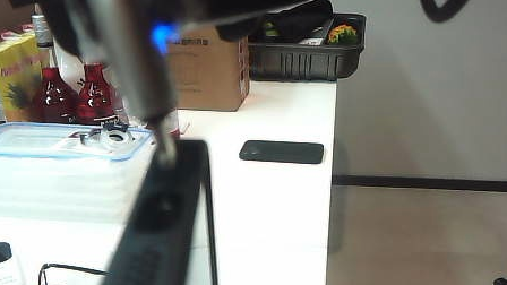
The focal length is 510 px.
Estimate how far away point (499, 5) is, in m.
1.91
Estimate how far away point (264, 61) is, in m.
1.44
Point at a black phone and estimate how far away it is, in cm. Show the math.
Location: (256, 150)
Edge pixels: (241, 150), (323, 154)
Size in pixels = √((323 − 241)² + (154 − 150)²) = 82 px
Physical size ≈ 16.2 cm
Distance = focal length × physical size / size in pixels = 510 × 16.2 / 82 = 100.8 cm
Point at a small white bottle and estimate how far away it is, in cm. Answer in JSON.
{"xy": [7, 276], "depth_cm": 66.6}
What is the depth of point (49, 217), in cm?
83.7
